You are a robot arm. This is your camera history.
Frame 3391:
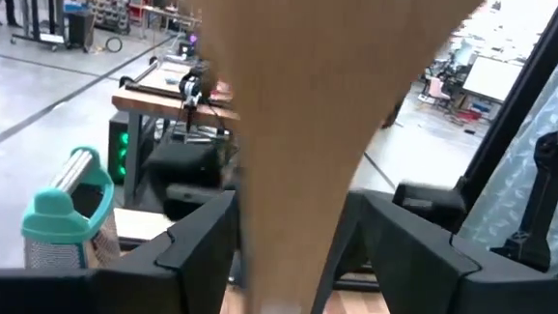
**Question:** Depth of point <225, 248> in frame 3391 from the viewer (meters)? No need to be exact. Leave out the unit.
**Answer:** 0.1

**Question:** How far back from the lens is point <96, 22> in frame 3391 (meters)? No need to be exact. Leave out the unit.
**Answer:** 5.0

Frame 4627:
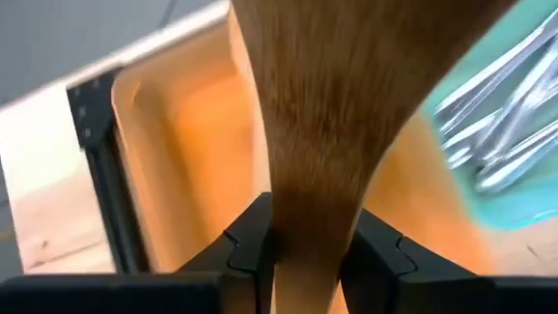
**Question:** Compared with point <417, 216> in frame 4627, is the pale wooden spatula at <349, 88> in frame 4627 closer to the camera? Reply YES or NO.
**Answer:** YES

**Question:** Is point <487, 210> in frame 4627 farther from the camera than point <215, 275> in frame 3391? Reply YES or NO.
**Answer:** YES

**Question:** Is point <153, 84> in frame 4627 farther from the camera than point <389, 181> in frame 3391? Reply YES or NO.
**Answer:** NO

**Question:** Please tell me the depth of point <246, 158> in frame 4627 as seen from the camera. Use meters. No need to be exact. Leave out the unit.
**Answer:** 0.3

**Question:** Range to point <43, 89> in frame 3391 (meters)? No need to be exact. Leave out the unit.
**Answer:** 3.4

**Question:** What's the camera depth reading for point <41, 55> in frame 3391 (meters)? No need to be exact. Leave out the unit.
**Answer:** 4.1

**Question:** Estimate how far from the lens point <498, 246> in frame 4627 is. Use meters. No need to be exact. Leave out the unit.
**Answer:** 0.2

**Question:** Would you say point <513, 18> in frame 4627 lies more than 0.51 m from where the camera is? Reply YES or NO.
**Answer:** NO

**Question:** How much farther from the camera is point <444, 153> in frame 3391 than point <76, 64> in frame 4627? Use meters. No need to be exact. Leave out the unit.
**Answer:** 3.1

